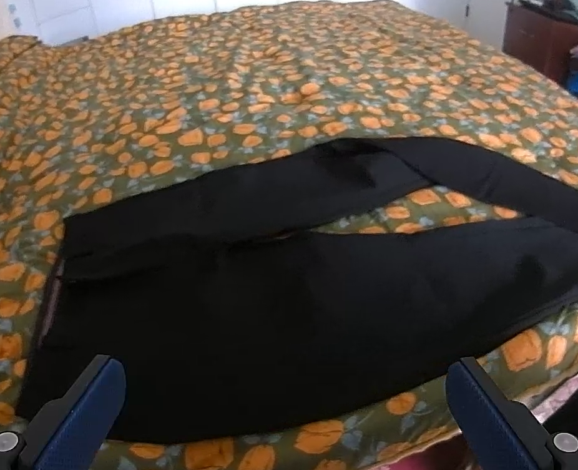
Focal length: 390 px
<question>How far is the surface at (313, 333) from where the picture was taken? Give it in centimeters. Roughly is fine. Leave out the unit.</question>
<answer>37</answer>
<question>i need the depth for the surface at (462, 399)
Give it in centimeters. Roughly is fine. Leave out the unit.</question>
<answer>10</answer>
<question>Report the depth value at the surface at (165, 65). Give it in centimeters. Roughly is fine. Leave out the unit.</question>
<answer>108</answer>
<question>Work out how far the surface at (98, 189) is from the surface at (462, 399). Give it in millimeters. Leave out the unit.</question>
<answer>649</answer>
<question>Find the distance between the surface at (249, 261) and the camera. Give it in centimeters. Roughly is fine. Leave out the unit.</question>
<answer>44</answer>
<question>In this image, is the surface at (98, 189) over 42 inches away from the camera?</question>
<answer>no</answer>
